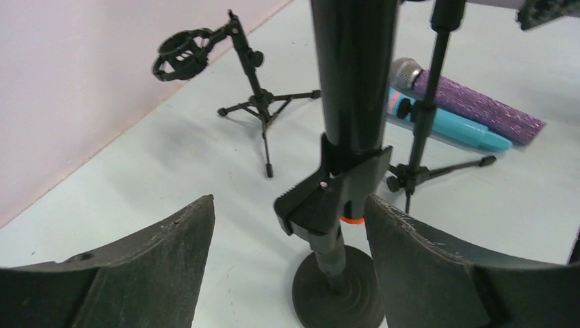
For the fingertips to be even with the glittery purple microphone located at [514, 124], the arm must advance 21.8cm.
To bring the tool in line with the glittery purple microphone located at [514, 124], nudge it right.
The round-base stand located at [349, 307] lies roughly 23.2cm from the fingertips.
The tripod stand located at [412, 174] lies roughly 26.4cm from the fingertips.
